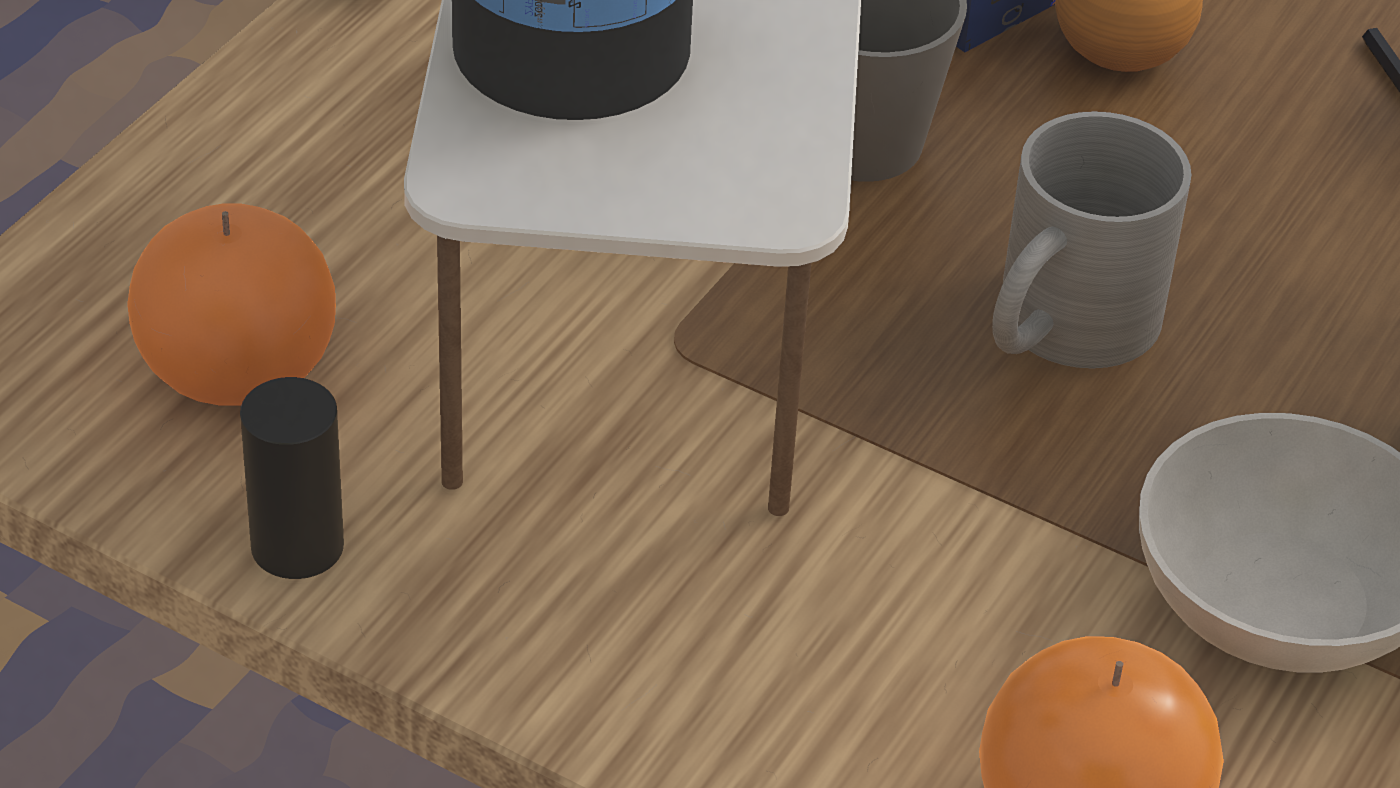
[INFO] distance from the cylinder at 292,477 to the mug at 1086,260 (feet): 1
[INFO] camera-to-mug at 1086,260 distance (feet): 4
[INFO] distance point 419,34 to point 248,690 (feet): 3
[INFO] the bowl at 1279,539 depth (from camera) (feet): 4
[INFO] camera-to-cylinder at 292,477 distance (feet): 4
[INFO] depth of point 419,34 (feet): 5
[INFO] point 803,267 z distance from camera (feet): 4
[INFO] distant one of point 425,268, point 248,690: point 248,690
